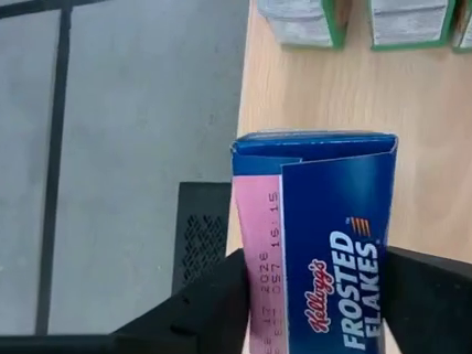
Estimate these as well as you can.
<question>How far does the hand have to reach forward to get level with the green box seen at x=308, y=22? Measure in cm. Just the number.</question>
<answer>11.9</answer>
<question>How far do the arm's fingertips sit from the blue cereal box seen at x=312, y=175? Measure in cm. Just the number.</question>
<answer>3.5</answer>
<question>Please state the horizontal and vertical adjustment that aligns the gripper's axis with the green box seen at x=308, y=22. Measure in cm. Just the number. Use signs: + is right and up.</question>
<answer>0.6, 8.1</answer>
